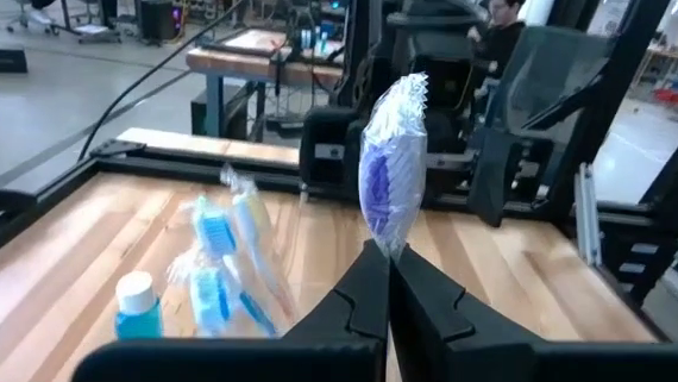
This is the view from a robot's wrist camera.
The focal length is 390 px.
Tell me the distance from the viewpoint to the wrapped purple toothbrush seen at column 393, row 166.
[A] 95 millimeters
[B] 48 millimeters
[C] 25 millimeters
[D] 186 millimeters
[A]
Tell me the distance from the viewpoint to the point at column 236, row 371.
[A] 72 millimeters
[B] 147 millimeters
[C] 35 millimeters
[C]
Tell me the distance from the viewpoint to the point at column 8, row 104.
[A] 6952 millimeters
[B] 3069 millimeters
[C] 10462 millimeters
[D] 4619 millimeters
[B]
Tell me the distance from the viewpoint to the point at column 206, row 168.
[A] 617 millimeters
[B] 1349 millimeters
[A]
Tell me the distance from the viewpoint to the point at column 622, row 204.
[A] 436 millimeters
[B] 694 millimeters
[B]
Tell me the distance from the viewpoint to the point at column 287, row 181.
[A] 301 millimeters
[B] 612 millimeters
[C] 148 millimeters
[B]
